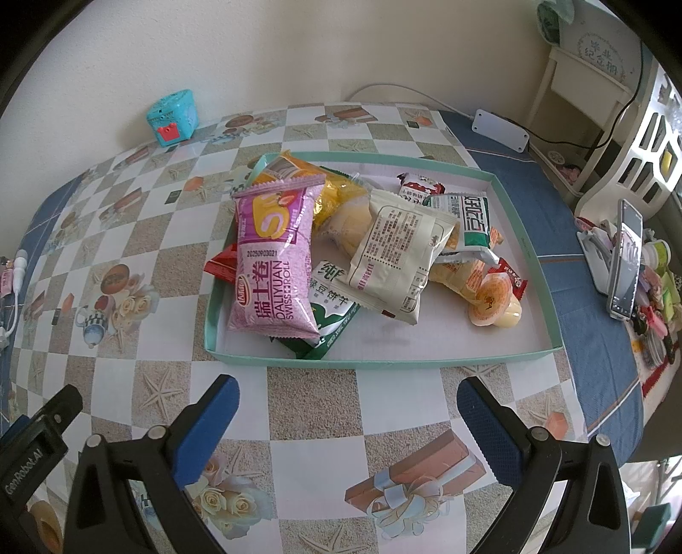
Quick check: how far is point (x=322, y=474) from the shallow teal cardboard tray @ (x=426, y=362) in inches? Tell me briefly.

I'd say 4.3 in.

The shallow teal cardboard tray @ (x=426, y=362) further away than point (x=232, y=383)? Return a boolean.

True

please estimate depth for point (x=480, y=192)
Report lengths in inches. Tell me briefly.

It's 11.5 in away.

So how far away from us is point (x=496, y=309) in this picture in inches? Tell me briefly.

I'd estimate 7.0 in.

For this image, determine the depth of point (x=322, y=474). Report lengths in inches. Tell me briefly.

6.0 in.

